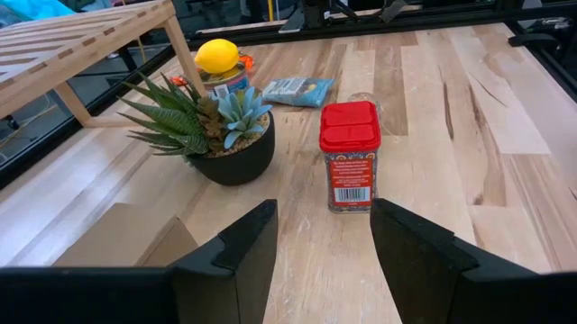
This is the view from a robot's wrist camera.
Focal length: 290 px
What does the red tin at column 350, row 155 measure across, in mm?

About 39 mm.

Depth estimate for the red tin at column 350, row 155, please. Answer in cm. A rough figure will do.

Maybe 23 cm.

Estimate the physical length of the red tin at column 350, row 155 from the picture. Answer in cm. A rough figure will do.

10 cm, roughly.

